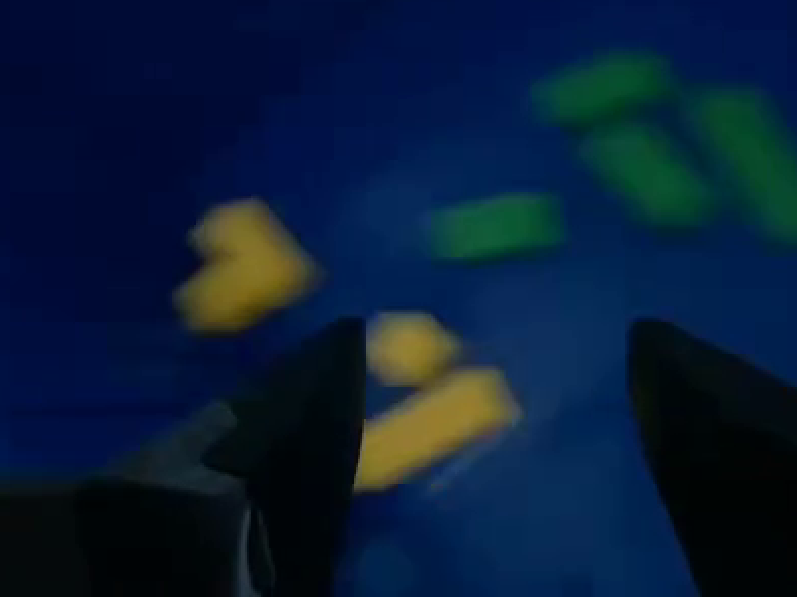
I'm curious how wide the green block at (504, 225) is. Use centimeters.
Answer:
I'd say 3.3 centimeters.
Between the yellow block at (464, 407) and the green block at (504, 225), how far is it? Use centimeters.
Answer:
It's about 10.2 centimeters.
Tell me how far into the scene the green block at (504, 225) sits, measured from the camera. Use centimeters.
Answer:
Looks like 37.2 centimeters.
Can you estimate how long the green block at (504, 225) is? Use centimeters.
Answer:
7.7 centimeters, roughly.
